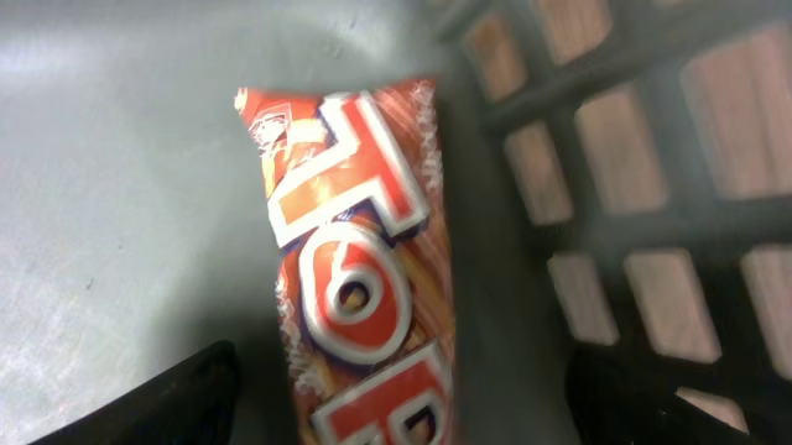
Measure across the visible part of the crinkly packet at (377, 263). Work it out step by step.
Actual size ≈ 3.9 cm
Endpoints: (279, 272), (448, 257)
Size in the image = √((448 − 279)² + (272 − 257)²) = 170 px
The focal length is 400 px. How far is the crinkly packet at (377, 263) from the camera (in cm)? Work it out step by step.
Distance = focal length × actual size ÷ size in the image = 400 × 3.9 ÷ 170 = 9.2 cm
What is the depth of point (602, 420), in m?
0.081
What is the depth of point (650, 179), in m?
0.078
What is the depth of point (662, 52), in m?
0.069
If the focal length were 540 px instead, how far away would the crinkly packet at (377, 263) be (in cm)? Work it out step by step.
Distance = focal length × actual size ÷ size in the image = 540 × 3.9 ÷ 170 = 12.4 cm
